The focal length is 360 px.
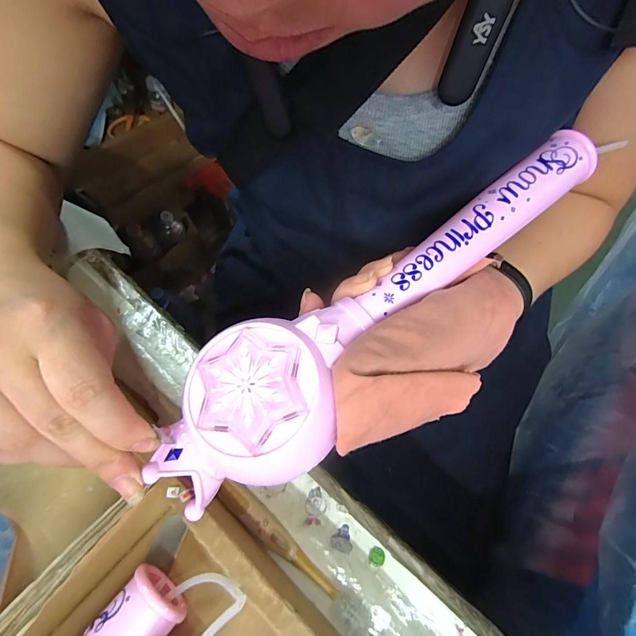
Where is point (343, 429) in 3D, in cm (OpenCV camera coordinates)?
(1.2, 5.3, 17.1)

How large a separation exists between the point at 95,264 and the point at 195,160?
0.59 meters

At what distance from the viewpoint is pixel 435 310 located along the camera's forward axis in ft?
0.64

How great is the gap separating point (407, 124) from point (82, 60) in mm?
210

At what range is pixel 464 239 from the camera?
0.681ft

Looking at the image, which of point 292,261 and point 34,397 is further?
point 292,261

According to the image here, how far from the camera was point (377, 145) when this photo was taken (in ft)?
0.74

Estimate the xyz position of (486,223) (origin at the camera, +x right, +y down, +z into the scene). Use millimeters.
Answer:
(98, -55, 208)

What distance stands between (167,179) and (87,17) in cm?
63.6

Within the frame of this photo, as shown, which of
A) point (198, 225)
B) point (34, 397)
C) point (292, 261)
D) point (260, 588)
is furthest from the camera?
point (198, 225)

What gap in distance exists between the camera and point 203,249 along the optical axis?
102.5cm

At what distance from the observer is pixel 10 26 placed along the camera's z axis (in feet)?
0.68

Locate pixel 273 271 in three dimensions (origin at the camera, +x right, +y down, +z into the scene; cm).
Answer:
(-4.7, -4.9, 38.1)

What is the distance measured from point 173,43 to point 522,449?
531 mm

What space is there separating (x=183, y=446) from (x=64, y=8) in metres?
0.25

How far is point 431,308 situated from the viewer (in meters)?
0.20

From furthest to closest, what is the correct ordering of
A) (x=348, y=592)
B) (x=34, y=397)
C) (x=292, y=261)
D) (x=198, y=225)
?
(x=198, y=225)
(x=292, y=261)
(x=348, y=592)
(x=34, y=397)

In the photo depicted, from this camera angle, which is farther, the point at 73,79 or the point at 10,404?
the point at 73,79

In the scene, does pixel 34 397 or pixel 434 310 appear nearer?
pixel 34 397

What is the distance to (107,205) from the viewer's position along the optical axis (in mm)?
717

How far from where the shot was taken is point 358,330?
195 mm

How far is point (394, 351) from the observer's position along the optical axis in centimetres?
18.1

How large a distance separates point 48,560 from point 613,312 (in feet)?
1.98
